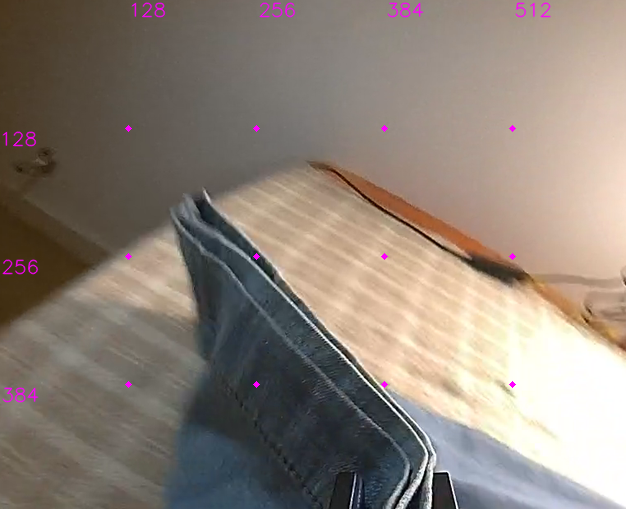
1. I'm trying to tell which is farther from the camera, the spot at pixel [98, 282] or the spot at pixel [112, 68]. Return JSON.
{"estimate": "spot at pixel [112, 68]"}
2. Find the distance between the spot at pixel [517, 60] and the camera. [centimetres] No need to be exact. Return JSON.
{"estimate_cm": 55}
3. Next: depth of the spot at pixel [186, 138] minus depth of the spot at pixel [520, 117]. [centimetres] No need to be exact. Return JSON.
{"estimate_cm": 18}
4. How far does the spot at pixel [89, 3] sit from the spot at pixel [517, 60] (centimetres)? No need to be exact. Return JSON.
{"estimate_cm": 70}
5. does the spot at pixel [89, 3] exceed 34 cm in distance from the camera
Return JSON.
{"estimate": true}
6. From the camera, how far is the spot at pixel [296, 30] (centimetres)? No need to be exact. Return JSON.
{"estimate_cm": 65}
